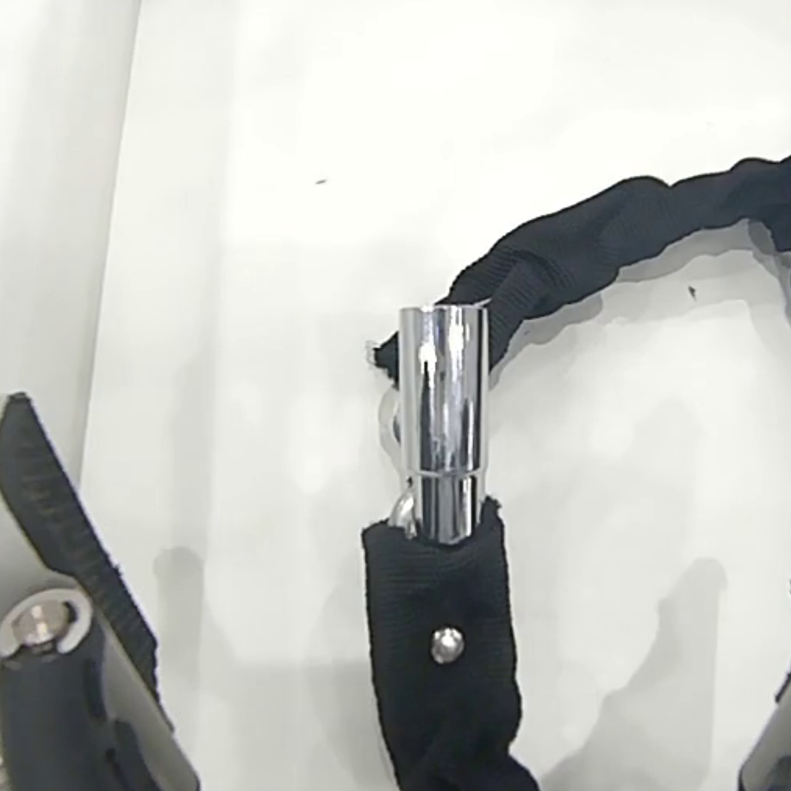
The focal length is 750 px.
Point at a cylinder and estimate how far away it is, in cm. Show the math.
Location: (446, 345)
Opposite edges: (443, 306), (443, 542)
Size in the image = 542 - 306 = 236 px
True size ≈ 4.7 cm
Distance = focal length × true size / size in the image = 750 × 4.7 / 236 = 14.9 cm
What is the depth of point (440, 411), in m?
0.149
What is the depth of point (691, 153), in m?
0.223
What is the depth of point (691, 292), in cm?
20.3
